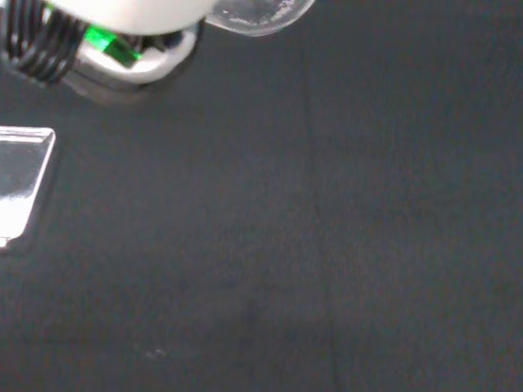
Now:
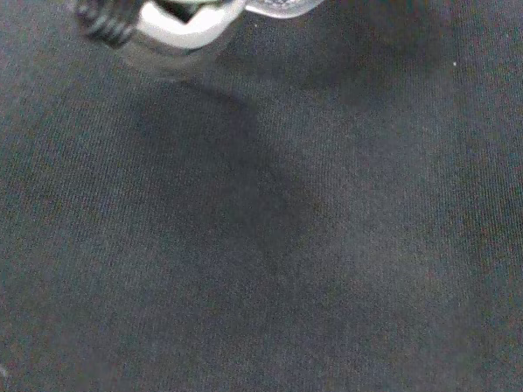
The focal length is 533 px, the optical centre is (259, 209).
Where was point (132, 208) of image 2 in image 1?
[200, 291]
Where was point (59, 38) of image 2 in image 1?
[161, 230]
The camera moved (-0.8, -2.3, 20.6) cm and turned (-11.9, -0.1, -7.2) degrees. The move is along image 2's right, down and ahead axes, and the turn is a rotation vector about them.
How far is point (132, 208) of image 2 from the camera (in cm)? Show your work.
Match in image 1: (200, 291)
Lens distortion: small
Without the rotation = (200, 291) rotated by (11.9, 0.1, 7.2) degrees = (199, 172)
Shift in x = 199 - 132 = 67 px
Pixels from centre = 199 - 259 = -60 px
Depth = (focal length * move right - pixels from centre * move ahead) / shift = (533 * (-0.8) - (-60) * 20.6) / 67 = (-426.4 - (-1236)) / 67 = 809.6 / 67 = 12.1 cm
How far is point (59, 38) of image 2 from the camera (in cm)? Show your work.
Match in image 1: (161, 230)
Lens distortion: small
Without the rotation = (161, 230) rotated by (11.9, 0.1, 7.2) degrees = (166, 106)
Shift in x = 166 - 59 = 107 px
Pixels from centre = 166 - 259 = -93 px
Depth = (focal length * move right - pixels from centre * move ahead) / shift = (533 * (-0.8) - (-93) * 20.6) / 107 = (-426.4 - (-1915.8)) / 107 = 1489.4 / 107 = 13.9 cm
